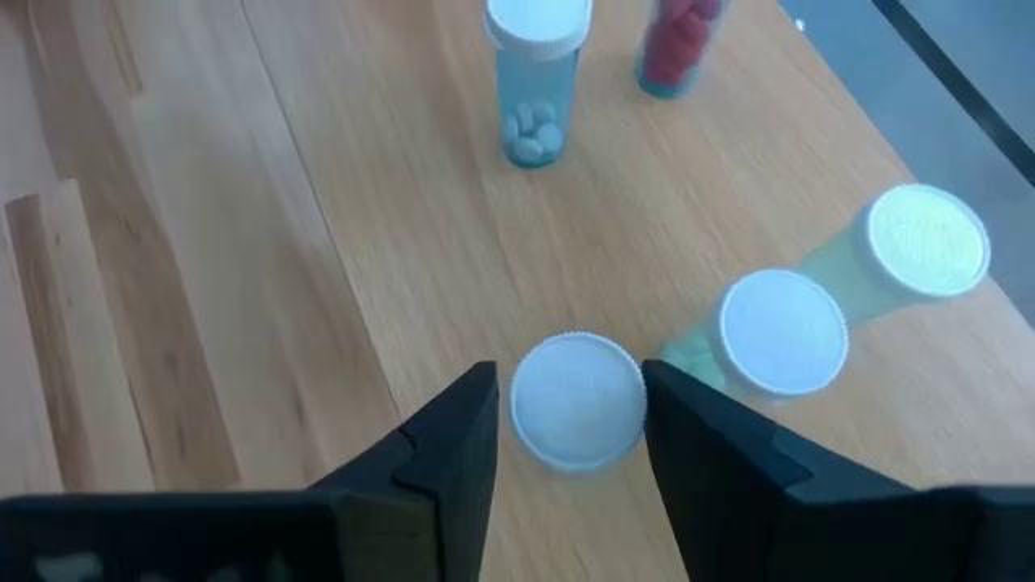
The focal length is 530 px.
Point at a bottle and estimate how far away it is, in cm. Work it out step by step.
Pixel: (579, 400)
Opposite edges: (578, 332), (578, 471)
Apparent size = 471 - 332 = 139 px
Real size ~ 2.4 cm
Depth = focal length * real size / apparent size = 530 * 2.4 / 139 = 9.2 cm
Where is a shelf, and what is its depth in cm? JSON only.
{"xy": [291, 244], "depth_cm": 33.1}
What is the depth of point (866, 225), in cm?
11.5
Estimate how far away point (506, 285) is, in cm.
17.3
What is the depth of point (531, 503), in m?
0.152
